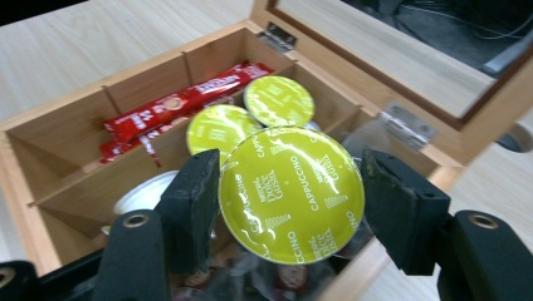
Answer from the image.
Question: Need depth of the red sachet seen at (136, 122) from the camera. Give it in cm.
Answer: about 21.1 cm

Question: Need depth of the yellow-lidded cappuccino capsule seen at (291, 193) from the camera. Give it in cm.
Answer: about 8.3 cm

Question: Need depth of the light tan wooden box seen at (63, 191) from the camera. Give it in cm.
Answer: about 15.9 cm

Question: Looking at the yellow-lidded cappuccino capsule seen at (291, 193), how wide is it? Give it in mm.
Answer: about 44 mm

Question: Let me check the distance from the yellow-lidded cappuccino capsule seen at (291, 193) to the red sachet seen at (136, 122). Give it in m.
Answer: about 0.172 m

